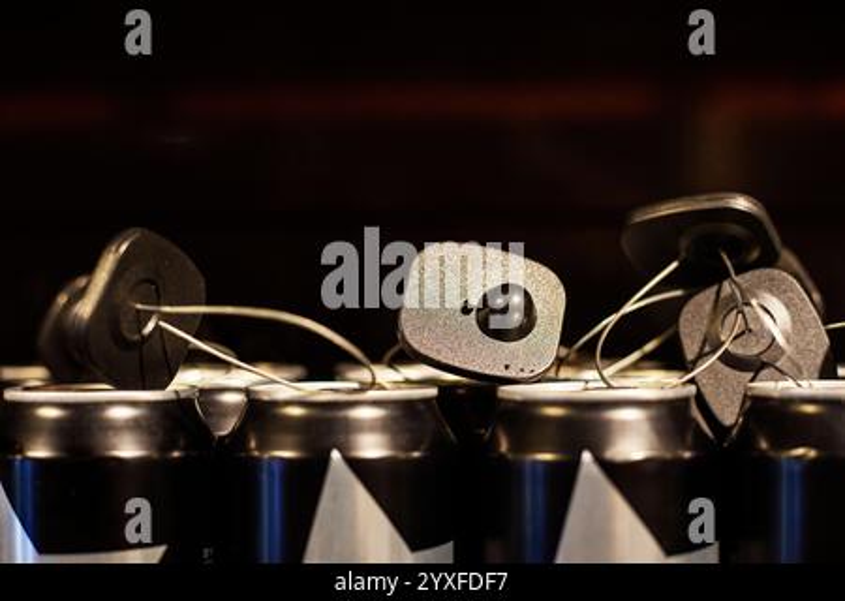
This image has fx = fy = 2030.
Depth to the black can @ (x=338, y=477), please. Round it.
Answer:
I'd estimate 56 centimetres.
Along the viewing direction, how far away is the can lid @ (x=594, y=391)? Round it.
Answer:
56 centimetres, roughly.
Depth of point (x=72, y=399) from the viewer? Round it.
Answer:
Estimated at 57 centimetres.
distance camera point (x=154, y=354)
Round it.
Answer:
About 61 centimetres from the camera.
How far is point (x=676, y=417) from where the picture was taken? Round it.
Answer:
The camera is 56 centimetres from point (x=676, y=417).
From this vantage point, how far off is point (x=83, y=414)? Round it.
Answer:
Maybe 56 centimetres.
